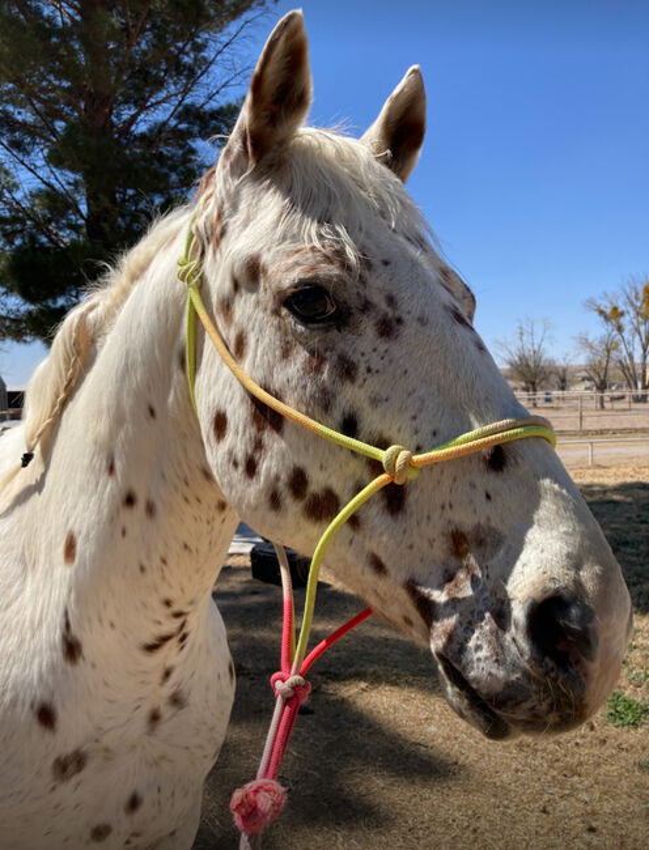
(1) Does the rope knot at [257, 804] measure wider than 0.1 meters across?
Solution: No
(2) please estimate depth for the rope knot at [257, 804]
Measure in meters. A rough figure will do. Just the number.
Solution: 0.66
